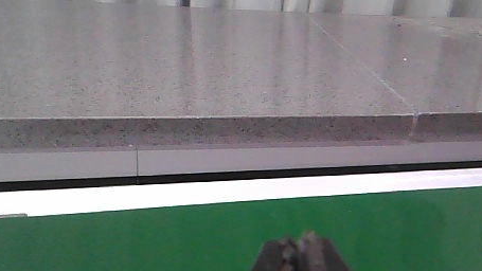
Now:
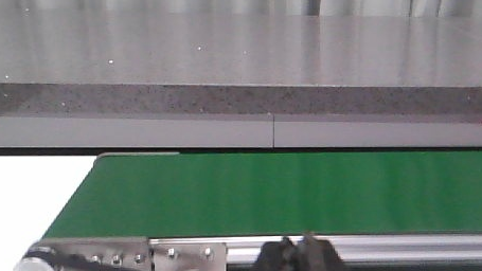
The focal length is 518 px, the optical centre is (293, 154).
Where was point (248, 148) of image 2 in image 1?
[110, 178]
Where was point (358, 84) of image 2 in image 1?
[222, 113]
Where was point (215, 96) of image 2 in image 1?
[70, 130]
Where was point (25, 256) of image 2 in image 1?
out of view
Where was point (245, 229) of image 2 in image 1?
out of view
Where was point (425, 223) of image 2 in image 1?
out of view
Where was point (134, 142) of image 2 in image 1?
out of view
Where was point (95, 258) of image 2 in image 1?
out of view
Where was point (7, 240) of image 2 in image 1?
out of view
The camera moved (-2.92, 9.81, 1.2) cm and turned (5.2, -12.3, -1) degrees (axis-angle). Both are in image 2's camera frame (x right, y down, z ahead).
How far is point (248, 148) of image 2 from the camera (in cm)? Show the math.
Same point in image 1: (110, 178)
Lens distortion: small
Corrected for the turn = (110, 178) rotated by (-5.2, 12.3, 1) degrees = (226, 221)
Parallax in y = 221 − 148 = 73 px
Pixels from centre = 221 − 154 = 67 px
Depth = (focal length × move down − pixels from centre × move ahead) ÷ parallax = (518 × 9.81 − 67 × 1.2) ÷ 73 = (5081.58 − 80.4) ÷ 73 = 5001.18 ÷ 73 = 68.5 cm
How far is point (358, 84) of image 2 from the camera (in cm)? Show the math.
Same point in image 1: (222, 113)
Lens distortion: small
Corrected for the turn = (222, 113) rotated by (-5.2, 12.3, 1) degrees = (334, 160)
Parallax in y = 160 − 84 = 76 px
Pixels from centre = 160 − 154 = 6 px
Depth = (focal length × move down − pixels from centre × move ahead) ÷ parallax = (518 × 9.81 − 6 × 1.2) ÷ 76 = (5081.58 − 7.2) ÷ 76 = 5074.38 ÷ 76 = 66.8 cm
